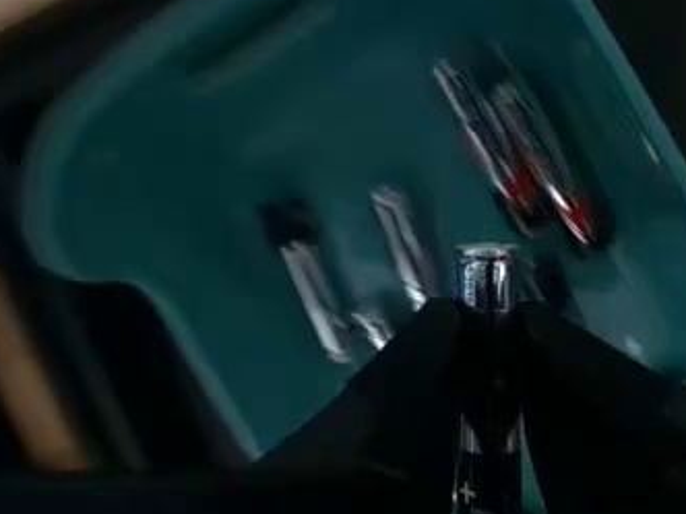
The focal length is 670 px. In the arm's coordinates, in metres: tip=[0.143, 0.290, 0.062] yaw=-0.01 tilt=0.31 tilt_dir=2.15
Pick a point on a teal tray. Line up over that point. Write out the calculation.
Teal tray: at (172, 145)
Spot straight below the gripper: (484, 329)
Gap right in the image ≈ -0.068 m
Gap up in the image ≈ 0.030 m
Image right, in the arm's axes = (cos(yaw), sin(yaw)) = (cos(-0.01), sin(-0.01)) = (1.000, -0.010)
Image up, in the arm's axes = (-sin(yaw), cos(yaw)) = (0.010, 1.000)
Move = gap right · image right + gap up · image up = -0.068 · (1.000, -0.010) + 0.030 · (0.010, 1.000) = (-0.068, 0.031) m
New position = tip + move = (0.143, 0.290) + (-0.068, 0.031) = (0.075, 0.321) m
Distance to move = √((-0.068)² + 0.031²) = 0.075 m
Lined up to begin with (within 0.02 m)? 0.075 ≥ 0.02, so no
